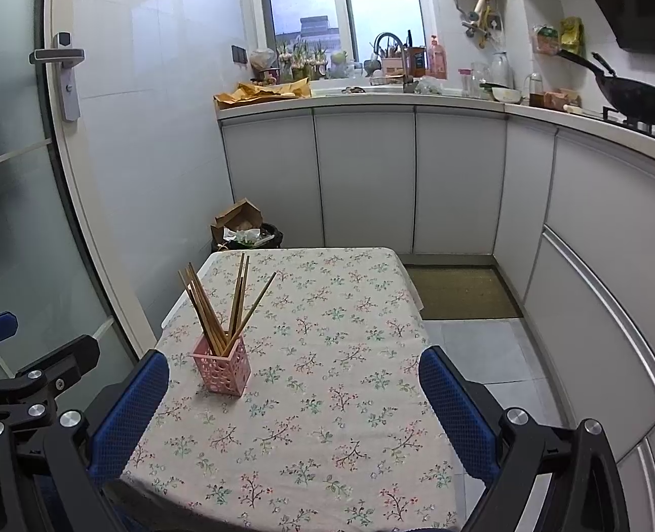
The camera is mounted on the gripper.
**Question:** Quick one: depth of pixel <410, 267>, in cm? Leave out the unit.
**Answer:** 145.7

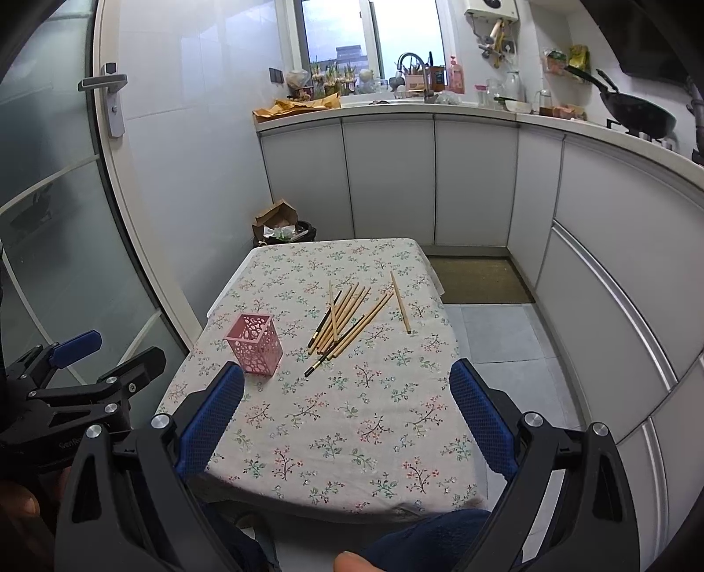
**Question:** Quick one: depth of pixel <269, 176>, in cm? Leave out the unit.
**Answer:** 122.8

